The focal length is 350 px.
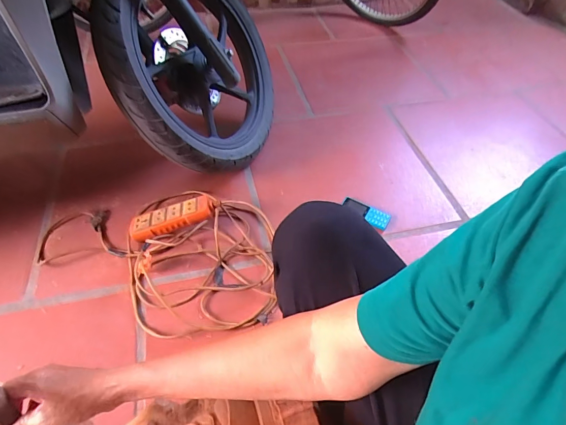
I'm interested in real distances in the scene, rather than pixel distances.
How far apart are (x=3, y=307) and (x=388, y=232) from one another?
87.3cm

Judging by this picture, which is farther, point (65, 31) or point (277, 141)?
point (277, 141)

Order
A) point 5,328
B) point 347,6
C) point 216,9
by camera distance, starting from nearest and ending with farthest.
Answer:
point 5,328 < point 216,9 < point 347,6

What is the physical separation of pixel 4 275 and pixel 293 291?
2.578ft

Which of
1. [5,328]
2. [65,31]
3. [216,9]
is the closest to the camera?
[5,328]

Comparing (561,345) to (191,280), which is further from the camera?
(191,280)

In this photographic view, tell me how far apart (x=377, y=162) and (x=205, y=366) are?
32.78 inches

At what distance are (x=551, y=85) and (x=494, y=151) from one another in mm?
554

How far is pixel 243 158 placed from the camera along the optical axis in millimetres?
919

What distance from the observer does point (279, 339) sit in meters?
0.35

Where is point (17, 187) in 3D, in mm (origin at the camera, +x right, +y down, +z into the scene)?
(-659, -62, 876)

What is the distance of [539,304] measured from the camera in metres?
0.20

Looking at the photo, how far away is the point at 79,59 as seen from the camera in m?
0.84

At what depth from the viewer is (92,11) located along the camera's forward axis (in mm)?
650

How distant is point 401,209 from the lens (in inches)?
36.51

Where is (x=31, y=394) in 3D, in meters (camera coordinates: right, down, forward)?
(-0.262, 0.190, 0.368)

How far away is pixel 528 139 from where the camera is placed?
119.0 cm

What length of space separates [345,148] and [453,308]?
87.8 centimetres

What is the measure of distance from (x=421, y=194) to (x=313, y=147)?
1.118 ft

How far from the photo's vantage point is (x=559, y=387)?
0.19m

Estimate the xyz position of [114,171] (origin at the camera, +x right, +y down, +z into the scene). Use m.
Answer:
(-0.481, -0.117, 1.006)

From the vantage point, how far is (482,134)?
1.16m

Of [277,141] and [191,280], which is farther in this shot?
[277,141]
